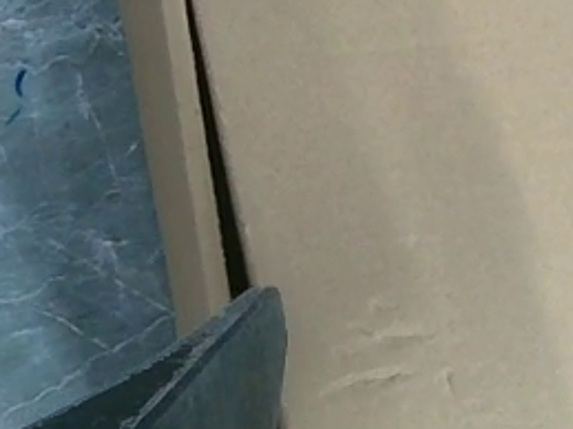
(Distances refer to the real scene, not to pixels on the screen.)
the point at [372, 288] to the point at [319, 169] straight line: 2.8 cm
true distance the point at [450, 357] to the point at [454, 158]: 4.5 cm
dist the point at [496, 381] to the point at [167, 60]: 9.9 cm
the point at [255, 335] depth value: 13.4 cm
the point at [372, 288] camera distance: 18.5 cm
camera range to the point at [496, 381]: 19.0 cm
